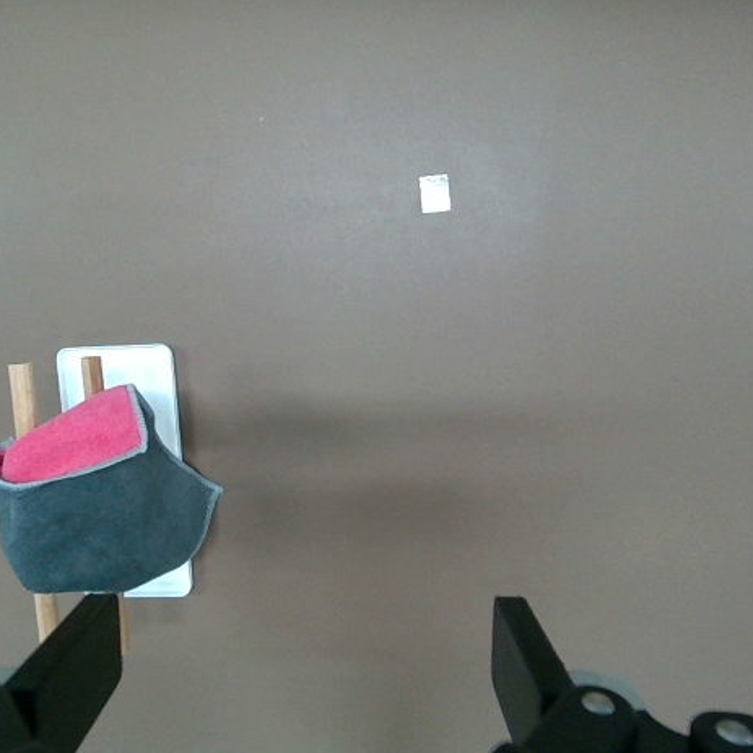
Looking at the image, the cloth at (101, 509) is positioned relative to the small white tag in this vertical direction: down.
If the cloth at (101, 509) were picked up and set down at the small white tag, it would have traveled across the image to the right.
